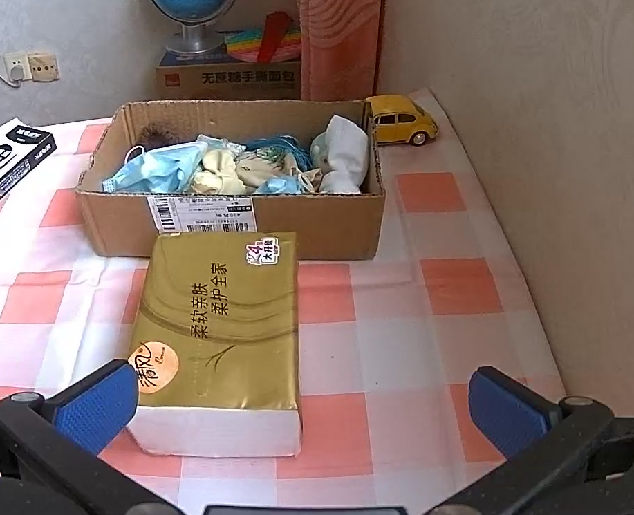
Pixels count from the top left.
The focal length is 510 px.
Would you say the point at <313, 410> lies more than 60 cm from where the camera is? no
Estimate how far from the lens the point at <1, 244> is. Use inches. 16.1 in
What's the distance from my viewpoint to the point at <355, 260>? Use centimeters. 39.9 cm
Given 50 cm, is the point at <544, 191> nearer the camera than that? yes
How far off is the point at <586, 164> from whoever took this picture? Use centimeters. 29.6 cm
